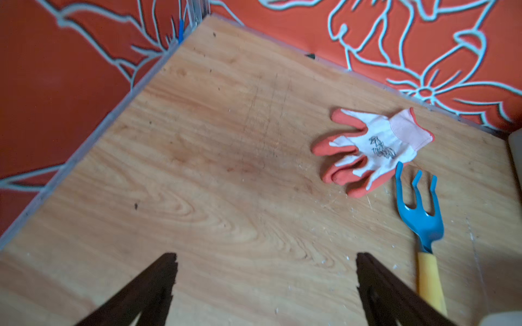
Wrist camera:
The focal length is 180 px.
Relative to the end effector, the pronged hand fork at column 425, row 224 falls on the right.
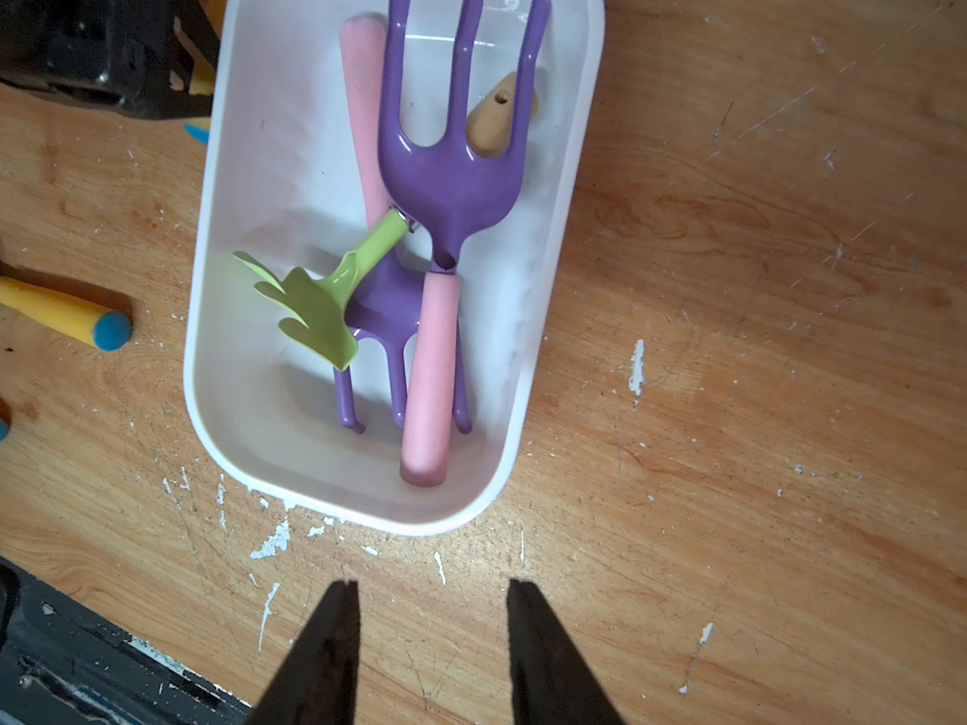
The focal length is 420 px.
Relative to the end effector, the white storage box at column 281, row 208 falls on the left.
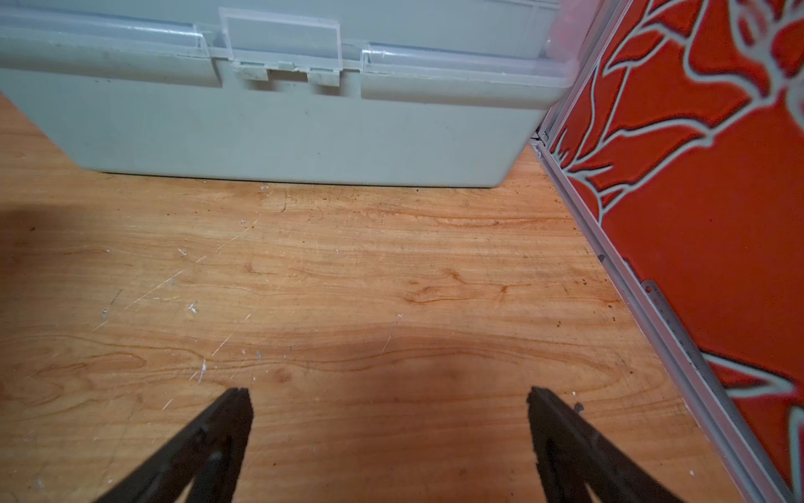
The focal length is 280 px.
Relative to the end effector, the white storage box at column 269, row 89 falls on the left.
